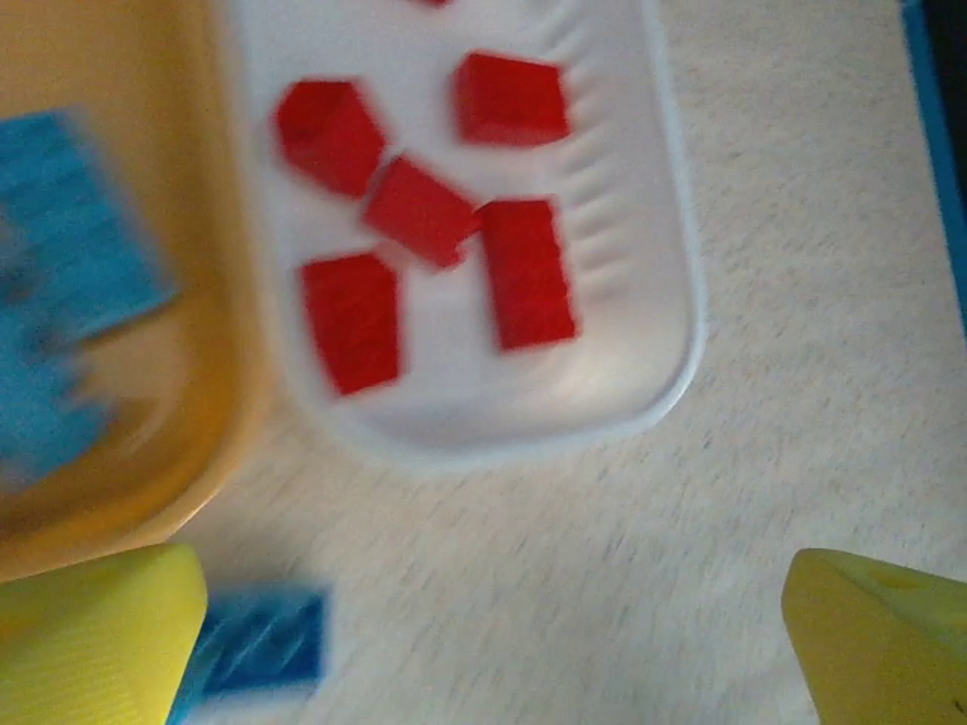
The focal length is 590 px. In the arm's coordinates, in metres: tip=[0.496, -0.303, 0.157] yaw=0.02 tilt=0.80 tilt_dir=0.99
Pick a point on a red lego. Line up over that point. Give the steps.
Red lego: pixel (330, 135)
Where the gripper would land: (298, 508)
Error right in the image ≈ -0.003 m
Error up in the image ≈ 0.129 m
Image right, in the arm's axes = (cos(yaw), sin(yaw)) = (cos(0.02), sin(0.02)) = (1.000, 0.020)
Image up, in the arm's axes = (-sin(yaw), cos(yaw)) = (-0.020, 1.000)
Move = error right · image right + error up · image up = -0.003 · (1.000, 0.020) + 0.129 · (-0.020, 1.000) = (-0.006, 0.129) m
Target = tip + move = (0.496, -0.303) + (-0.006, 0.129) = (0.490, -0.174) m
Distance to move = √((-0.006)² + 0.129²) = 0.129 m
Lined up already (within 0.02 m)? 0.129 ≥ 0.02, so no
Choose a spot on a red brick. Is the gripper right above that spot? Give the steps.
Red brick: pixel (417, 210)
Where the gripper would land: (298, 508)
Error right in the image ≈ 0.035 m
Error up in the image ≈ 0.114 m
Image right, in the arm's axes = (cos(yaw), sin(yaw)) = (cos(0.02), sin(0.02)) = (1.000, 0.020)
Image up, in the arm's axes = (-sin(yaw), cos(yaw)) = (-0.020, 1.000)
Move = error right · image right + error up · image up = 0.035 · (1.000, 0.020) + 0.114 · (-0.020, 1.000) = (0.033, 0.115) m
Target = tip + move = (0.496, -0.303) + (0.033, 0.115) = (0.529, -0.188) m
Distance to move = √(0.033² + 0.115²) = 0.120 m
Lined up (within 0.02 m)? 0.120 ≥ 0.02, so no
